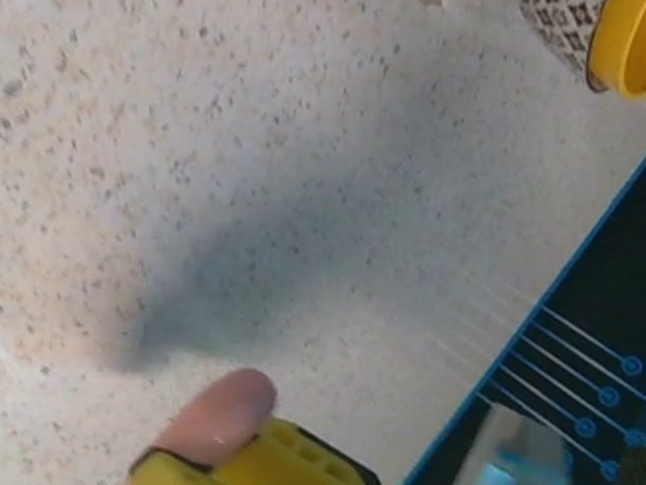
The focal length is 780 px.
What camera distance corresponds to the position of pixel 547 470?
237 millimetres

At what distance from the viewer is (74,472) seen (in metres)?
0.306

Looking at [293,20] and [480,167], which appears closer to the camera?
[293,20]

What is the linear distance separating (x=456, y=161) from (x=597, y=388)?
45.4 centimetres

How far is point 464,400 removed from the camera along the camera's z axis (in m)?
0.760

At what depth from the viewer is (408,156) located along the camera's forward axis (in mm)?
374

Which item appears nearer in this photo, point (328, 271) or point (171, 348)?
point (171, 348)

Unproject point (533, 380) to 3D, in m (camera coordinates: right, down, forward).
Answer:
(0.207, 0.136, 0.814)

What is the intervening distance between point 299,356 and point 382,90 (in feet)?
0.512

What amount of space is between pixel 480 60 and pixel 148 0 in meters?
0.215

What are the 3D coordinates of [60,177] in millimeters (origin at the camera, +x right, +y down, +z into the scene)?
(-74, -18, 212)

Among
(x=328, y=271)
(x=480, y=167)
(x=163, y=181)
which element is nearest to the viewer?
(x=163, y=181)

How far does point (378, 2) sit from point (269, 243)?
105 mm

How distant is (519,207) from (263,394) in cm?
33.3

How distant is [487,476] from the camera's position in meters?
0.236

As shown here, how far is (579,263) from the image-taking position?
827 millimetres

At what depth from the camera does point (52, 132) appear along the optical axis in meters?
0.201

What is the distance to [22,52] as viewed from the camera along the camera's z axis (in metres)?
0.179

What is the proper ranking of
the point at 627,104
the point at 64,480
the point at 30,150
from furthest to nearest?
the point at 627,104 > the point at 64,480 > the point at 30,150

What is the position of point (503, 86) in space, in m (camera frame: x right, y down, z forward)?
(0.093, -0.082, 0.415)

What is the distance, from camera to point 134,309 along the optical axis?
0.275 meters

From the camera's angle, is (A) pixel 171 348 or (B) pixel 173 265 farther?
(A) pixel 171 348

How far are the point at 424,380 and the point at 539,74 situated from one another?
0.882ft
